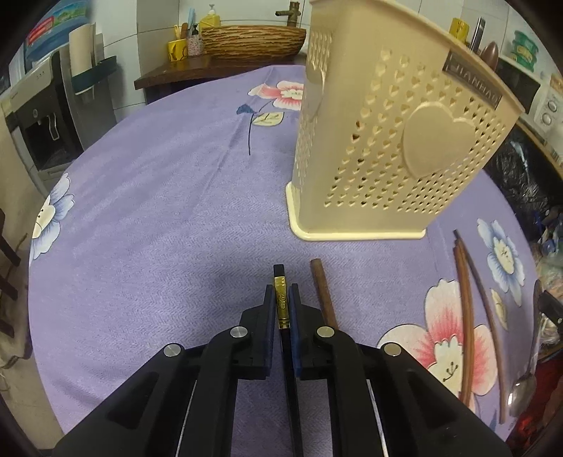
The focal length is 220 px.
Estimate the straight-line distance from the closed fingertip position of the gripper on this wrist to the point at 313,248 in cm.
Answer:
4.3

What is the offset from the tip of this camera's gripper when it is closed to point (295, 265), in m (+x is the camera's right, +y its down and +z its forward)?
(0.010, -0.015, 0.017)

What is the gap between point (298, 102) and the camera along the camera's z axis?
0.309 metres

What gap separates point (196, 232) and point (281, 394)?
124 mm

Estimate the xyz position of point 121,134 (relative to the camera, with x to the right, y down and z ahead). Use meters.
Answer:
(-0.229, -0.145, 0.219)

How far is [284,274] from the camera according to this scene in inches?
5.35

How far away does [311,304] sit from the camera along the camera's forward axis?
0.133 metres

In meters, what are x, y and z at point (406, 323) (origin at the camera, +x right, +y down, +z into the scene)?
(0.091, 0.064, 0.129)

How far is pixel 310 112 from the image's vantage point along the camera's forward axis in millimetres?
101

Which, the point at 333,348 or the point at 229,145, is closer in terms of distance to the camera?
the point at 333,348

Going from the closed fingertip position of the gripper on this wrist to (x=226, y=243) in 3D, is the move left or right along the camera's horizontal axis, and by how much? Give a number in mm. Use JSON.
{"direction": "left", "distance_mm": 39}

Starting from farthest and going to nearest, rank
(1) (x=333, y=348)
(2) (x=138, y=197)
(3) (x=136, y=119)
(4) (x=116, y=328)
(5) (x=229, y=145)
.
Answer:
(3) (x=136, y=119), (5) (x=229, y=145), (2) (x=138, y=197), (4) (x=116, y=328), (1) (x=333, y=348)

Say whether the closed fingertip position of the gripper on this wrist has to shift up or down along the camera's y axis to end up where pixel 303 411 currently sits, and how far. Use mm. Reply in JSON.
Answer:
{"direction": "down", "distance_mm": 66}

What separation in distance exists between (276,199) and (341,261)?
0.073 m

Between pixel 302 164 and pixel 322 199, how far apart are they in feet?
0.086

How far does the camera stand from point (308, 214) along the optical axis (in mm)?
143

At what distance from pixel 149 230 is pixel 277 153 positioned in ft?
0.476

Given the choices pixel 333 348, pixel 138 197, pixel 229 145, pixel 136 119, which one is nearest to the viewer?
pixel 333 348

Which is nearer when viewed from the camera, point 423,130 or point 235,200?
point 423,130

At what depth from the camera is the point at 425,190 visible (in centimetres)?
12.2

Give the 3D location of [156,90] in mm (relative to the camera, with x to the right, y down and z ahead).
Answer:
(-462, -536, 557)

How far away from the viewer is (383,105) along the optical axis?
7.2 cm

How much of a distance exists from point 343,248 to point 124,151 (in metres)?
0.268

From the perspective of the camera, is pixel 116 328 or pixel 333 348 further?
pixel 116 328

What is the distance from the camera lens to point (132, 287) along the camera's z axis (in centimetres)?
12.1

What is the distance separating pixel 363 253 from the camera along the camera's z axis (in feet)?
0.522

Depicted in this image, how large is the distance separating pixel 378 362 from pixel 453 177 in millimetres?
129
